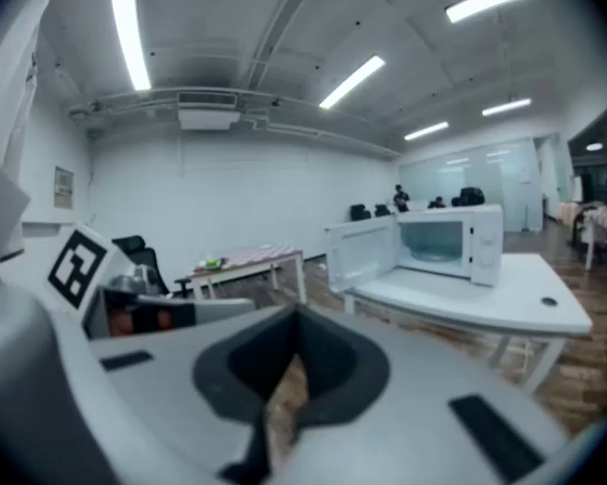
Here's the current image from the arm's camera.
Could you estimate how far point [231, 280] is from the camera? Answer in a sentence.
Answer:
The z-distance from the camera to point [231, 280] is 2.86 meters.
Could you estimate how far point [336, 117] is from the camera? Answer in a sentence.
Answer:
The z-distance from the camera to point [336, 117] is 3.56 meters.
Could you estimate how far point [164, 311] is from the camera? Answer in a sentence.
Answer:
The z-distance from the camera to point [164, 311] is 0.10 meters.
Could you estimate how far point [416, 116] is from the camera? Answer in a sentence.
Answer:
The z-distance from the camera to point [416, 116] is 3.51 meters.
Could you estimate how far point [332, 201] is from the camera? Answer in a sentence.
Answer:
The z-distance from the camera to point [332, 201] is 3.93 meters.
Could you estimate how far point [151, 184] is from the camera? Answer in a sentence.
Answer:
The z-distance from the camera to point [151, 184] is 2.05 meters.
In this picture, how far from the camera is point [215, 297]? Answer in a sentence.
Answer:
The scene depth at point [215, 297] is 2.06 meters.
